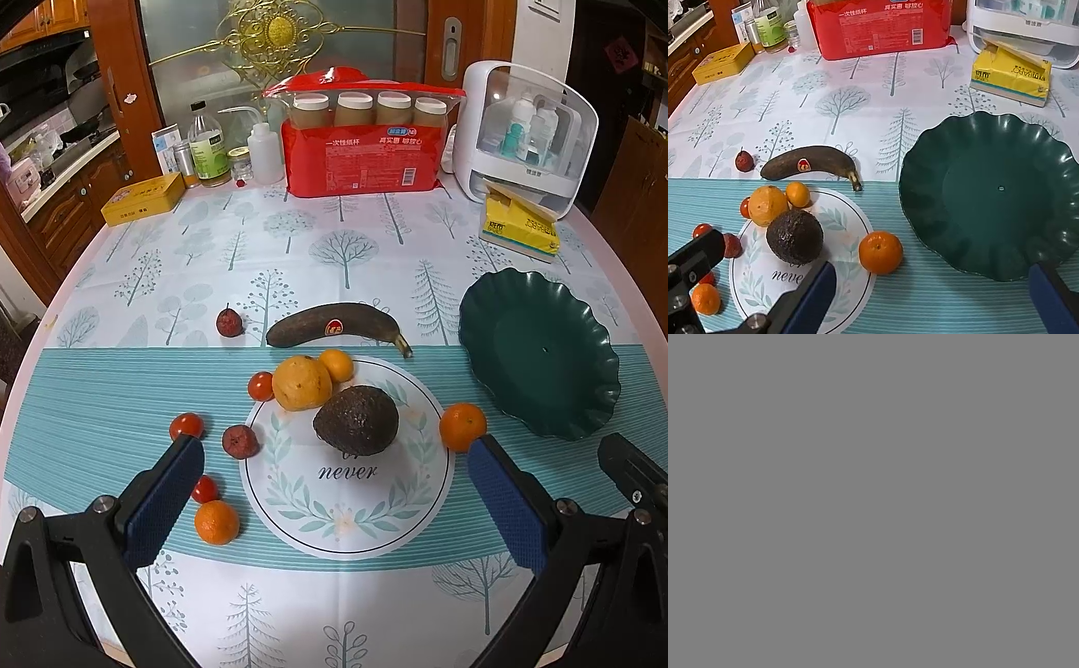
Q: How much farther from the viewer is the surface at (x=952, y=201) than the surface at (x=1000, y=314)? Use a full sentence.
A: Behind the surface at (x=1000, y=314), at a greater camera distance, sits the surface at (x=952, y=201), by 8.7 cm.
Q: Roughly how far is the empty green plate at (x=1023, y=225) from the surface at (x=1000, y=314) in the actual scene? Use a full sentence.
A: The vector from the empty green plate at (x=1023, y=225) to the surface at (x=1000, y=314) has a length of 10.7 cm.
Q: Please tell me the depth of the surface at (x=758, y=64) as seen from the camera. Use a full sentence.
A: Seen from the camera, the surface at (x=758, y=64) lies at a depth of 66.0 cm.
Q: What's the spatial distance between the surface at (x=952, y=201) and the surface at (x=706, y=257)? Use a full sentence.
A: In the real scene, the surface at (x=952, y=201) and the surface at (x=706, y=257) are separated by 26.7 cm, point to point.
